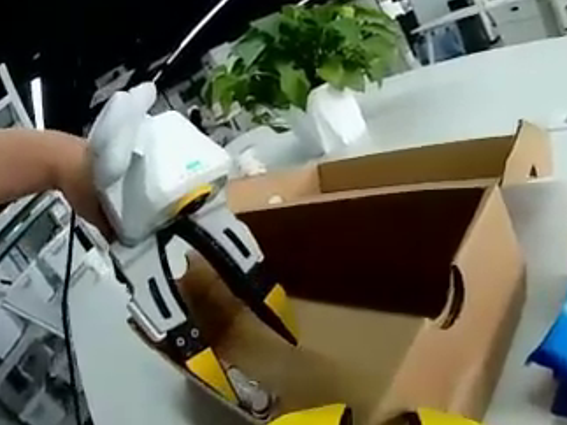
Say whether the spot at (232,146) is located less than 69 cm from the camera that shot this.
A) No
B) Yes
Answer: A
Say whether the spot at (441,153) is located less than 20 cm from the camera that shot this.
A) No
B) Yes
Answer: A
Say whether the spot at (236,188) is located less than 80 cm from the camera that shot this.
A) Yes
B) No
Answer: A
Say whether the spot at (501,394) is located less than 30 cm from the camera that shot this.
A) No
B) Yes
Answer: B
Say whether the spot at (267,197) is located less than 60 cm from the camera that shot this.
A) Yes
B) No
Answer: A
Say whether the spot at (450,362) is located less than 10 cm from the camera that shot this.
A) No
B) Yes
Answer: A
